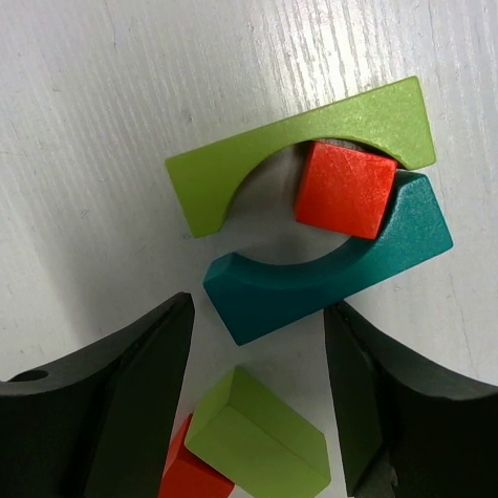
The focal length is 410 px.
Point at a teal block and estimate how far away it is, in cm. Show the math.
Position in the image: (257, 298)
Edge pixels: (217, 310), (436, 203)
Apparent span = √((436 - 217)² + (310 - 203)²) = 244 px
Real span ≈ 7.5 cm
Depth = focal length · real span / apparent span = 410 · 7.5 / 244 = 12.6 cm
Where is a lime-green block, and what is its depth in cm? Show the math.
Position in the image: (245, 432)
Edge pixels: (233, 482), (291, 409)
Apparent span = √((291 - 233)² + (482 - 409)²) = 93 px
Real span ≈ 3.4 cm
Depth = focal length · real span / apparent span = 410 · 3.4 / 93 = 15.0 cm
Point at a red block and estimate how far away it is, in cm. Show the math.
Position in the image: (345, 183)
Edge pixels: (302, 179), (387, 201)
Apparent span = √((387 - 302)² + (201 - 179)²) = 88 px
Real span ≈ 2.6 cm
Depth = focal length · real span / apparent span = 410 · 2.6 / 88 = 12.1 cm
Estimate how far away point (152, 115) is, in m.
0.137
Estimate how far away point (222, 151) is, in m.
0.117
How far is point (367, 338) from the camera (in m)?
0.100
